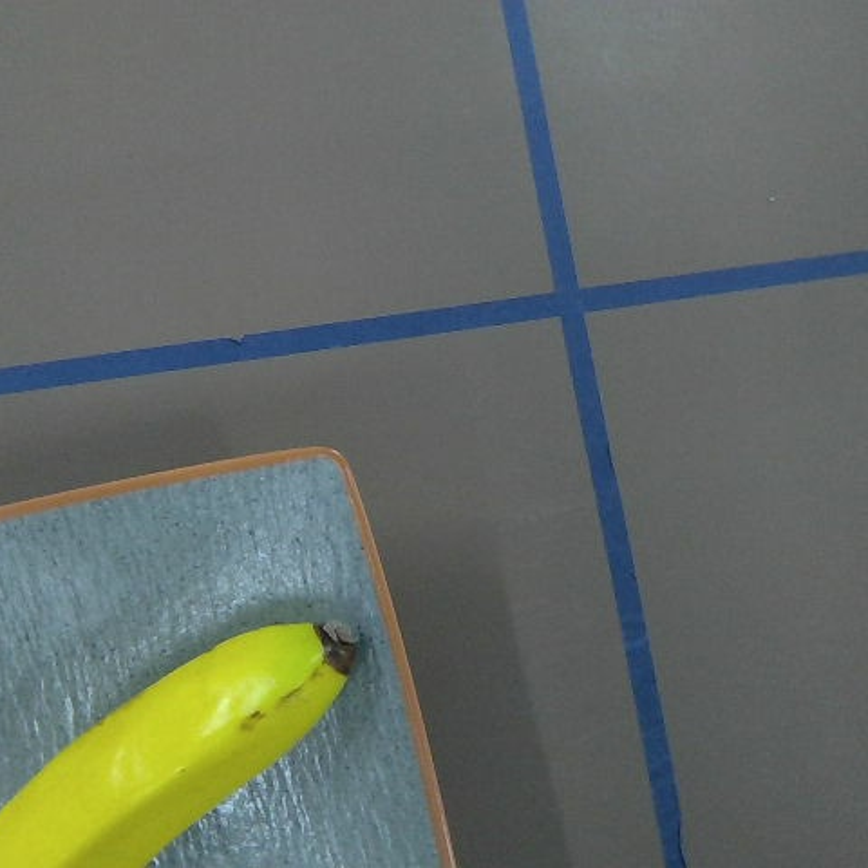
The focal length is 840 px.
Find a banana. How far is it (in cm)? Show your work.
Pixel: (170, 754)
Endpoints: (121, 708), (205, 812)
Size in the image = √((205 − 121)² + (812 − 708)²) = 134 px
True size ≈ 3.9 cm
Distance from the camera = focal length × true size / size in the image = 840 × 3.9 / 134 = 24.4 cm
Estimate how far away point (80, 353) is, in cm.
32.3
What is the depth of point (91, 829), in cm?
23.4
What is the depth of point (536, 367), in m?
0.341
